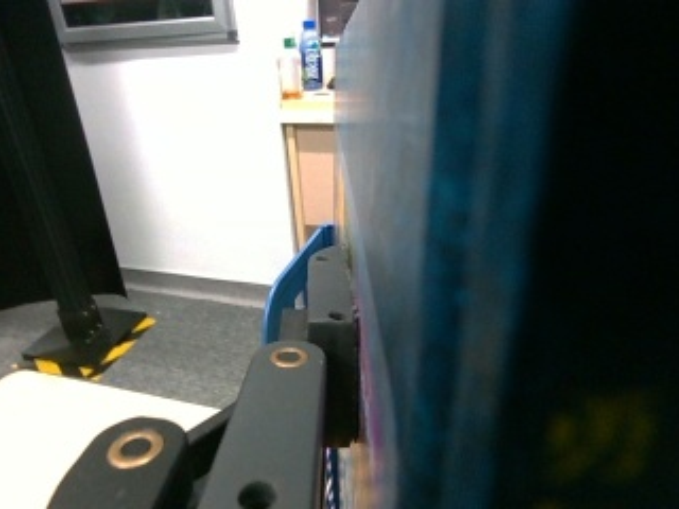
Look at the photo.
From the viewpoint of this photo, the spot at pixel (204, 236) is 1.7 meters away.
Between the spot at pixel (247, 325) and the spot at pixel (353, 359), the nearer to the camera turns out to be the spot at pixel (353, 359).
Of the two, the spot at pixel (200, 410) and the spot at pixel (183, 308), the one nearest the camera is the spot at pixel (200, 410).
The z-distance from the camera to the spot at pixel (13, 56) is 1.2 meters.
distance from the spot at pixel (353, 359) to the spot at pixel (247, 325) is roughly 1.6 meters
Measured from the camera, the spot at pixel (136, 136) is 1.5 meters away.
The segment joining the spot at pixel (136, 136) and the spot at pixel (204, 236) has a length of 0.4 meters.
